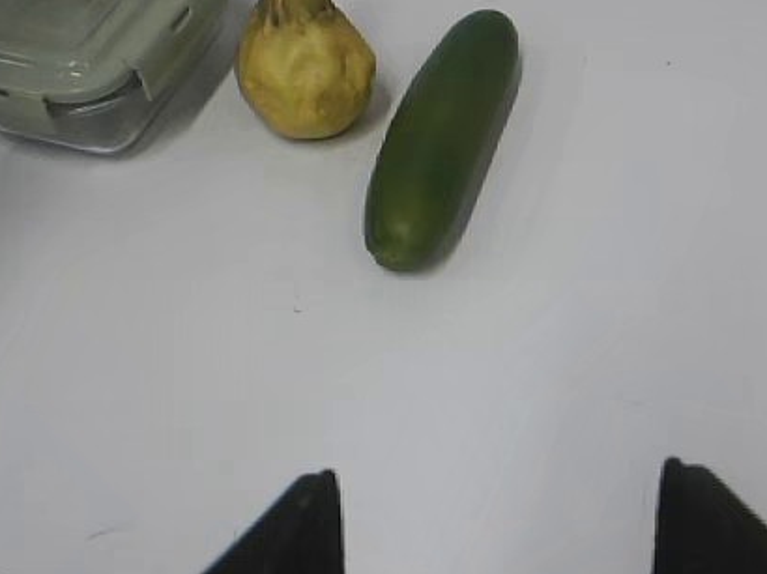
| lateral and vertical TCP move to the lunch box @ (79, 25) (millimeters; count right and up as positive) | [-190, 26] |
